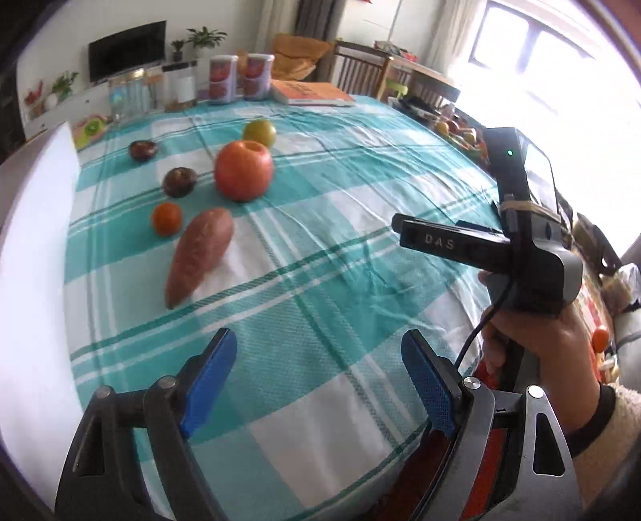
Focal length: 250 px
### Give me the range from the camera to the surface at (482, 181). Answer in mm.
It's 463 millimeters away.

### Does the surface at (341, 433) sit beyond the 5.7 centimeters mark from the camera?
Yes.

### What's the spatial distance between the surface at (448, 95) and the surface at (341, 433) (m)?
Estimated: 3.386 meters.

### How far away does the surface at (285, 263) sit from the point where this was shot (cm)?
Depth: 21.5 centimeters.

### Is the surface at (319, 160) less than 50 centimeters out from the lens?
Yes.

